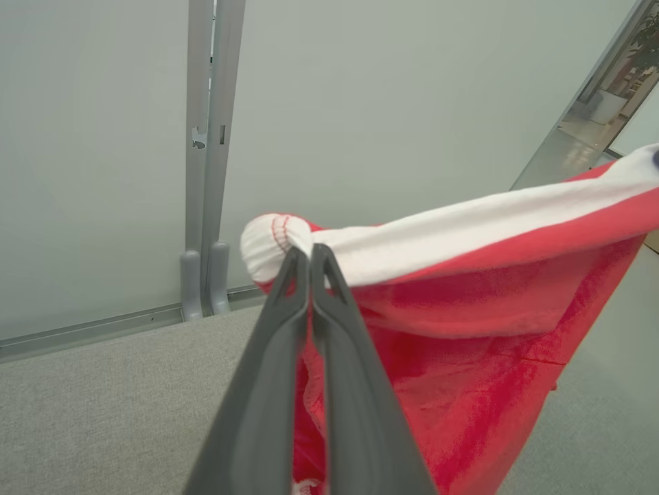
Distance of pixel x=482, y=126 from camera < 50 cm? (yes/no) No.
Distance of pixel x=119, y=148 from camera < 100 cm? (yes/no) Yes.
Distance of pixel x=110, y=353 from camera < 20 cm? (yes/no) No.
